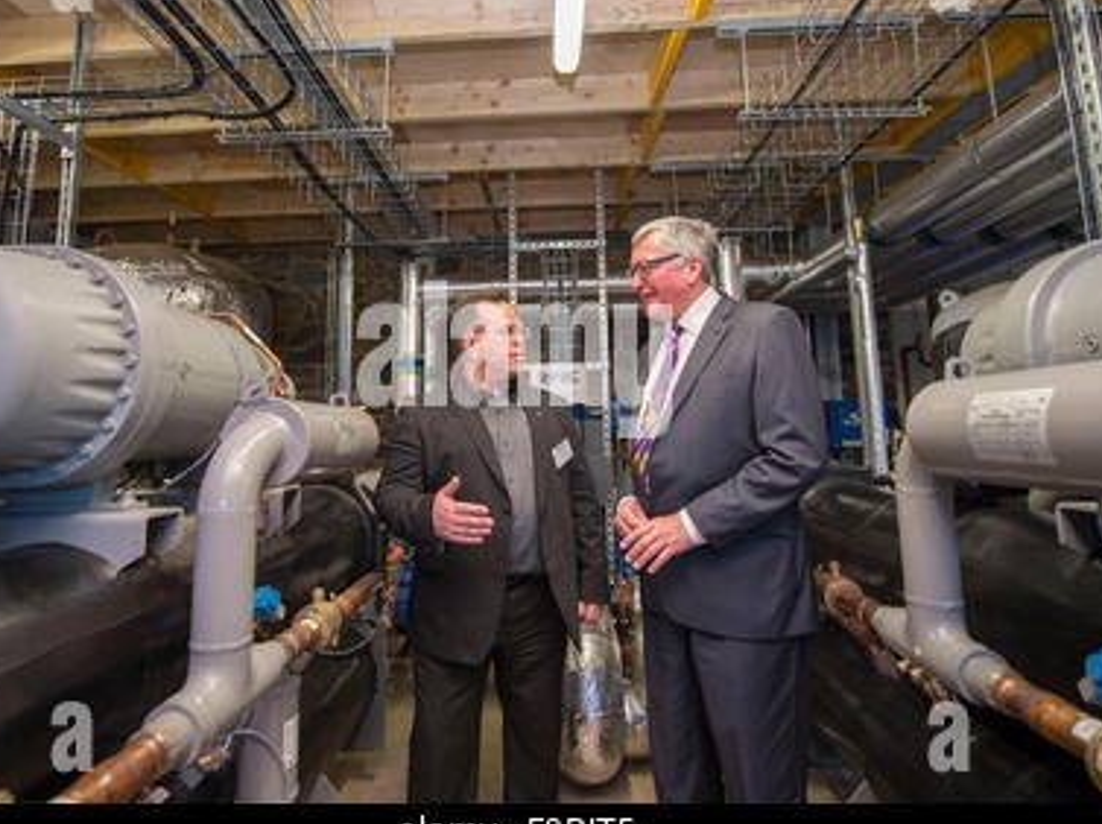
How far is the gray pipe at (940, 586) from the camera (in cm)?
88.9
